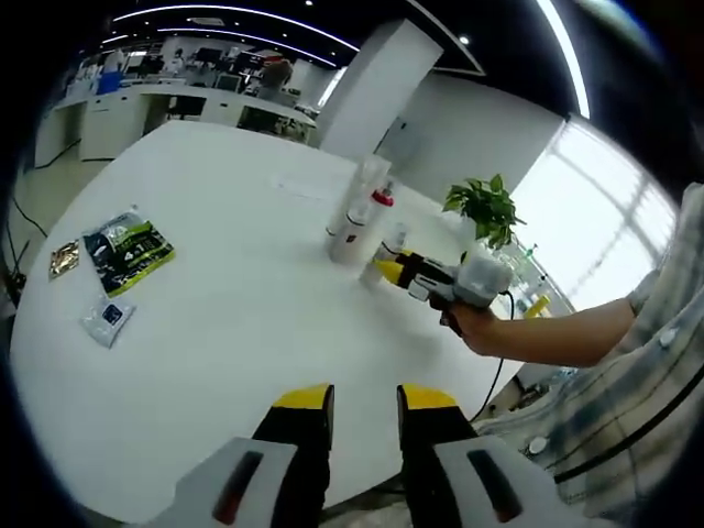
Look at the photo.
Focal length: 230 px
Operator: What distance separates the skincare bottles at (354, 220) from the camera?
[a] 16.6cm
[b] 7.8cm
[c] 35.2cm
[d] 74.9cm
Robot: c
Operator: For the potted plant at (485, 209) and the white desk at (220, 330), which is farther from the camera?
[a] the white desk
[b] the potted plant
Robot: b
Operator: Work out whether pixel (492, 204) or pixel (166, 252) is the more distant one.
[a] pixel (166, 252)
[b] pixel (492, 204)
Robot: b
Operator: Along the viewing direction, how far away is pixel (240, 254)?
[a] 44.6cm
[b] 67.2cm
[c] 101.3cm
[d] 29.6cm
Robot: d
